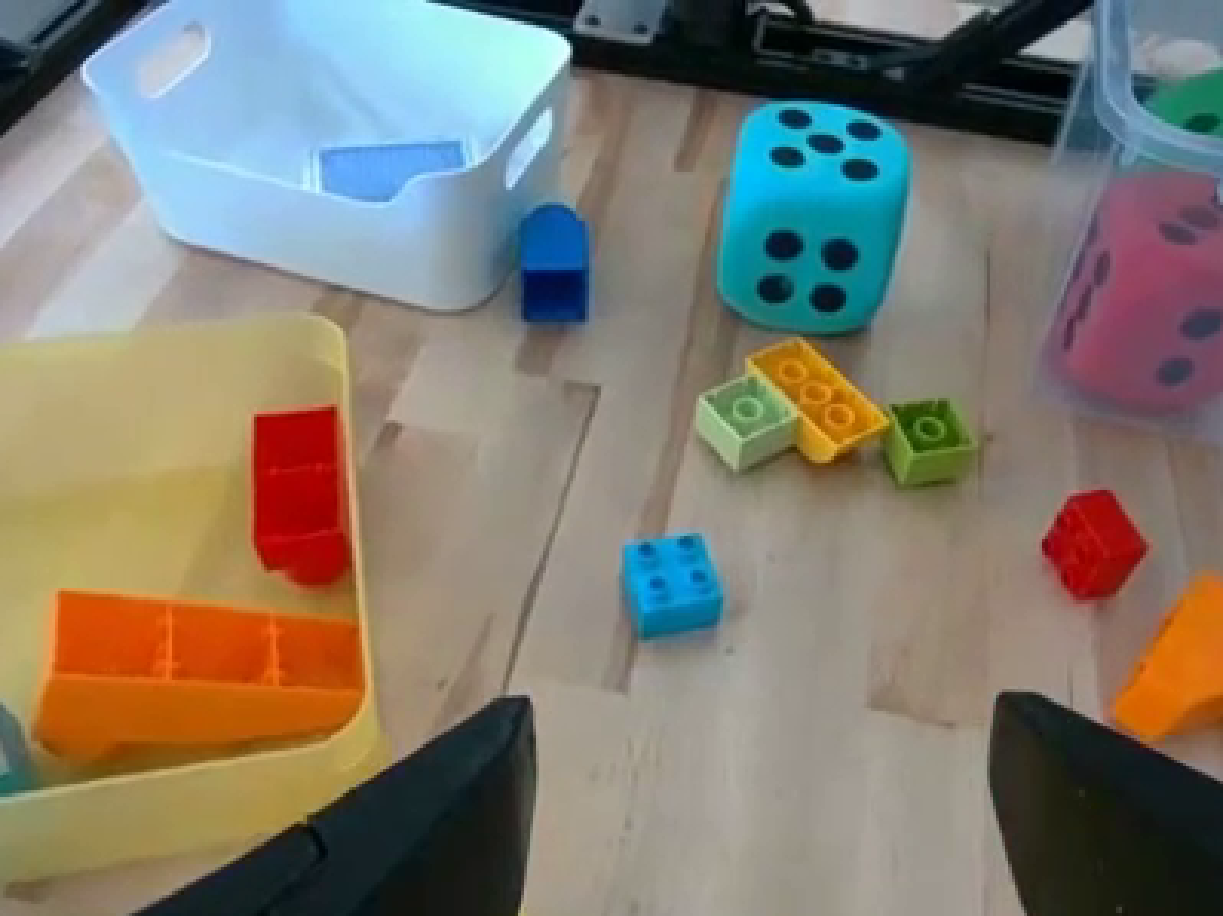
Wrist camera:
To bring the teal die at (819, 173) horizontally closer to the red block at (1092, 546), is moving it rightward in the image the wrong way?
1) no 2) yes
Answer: 1)
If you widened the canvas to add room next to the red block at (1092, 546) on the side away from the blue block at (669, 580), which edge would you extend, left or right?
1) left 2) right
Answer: 2)
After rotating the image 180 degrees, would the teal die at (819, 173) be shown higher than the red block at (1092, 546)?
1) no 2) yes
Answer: 1)
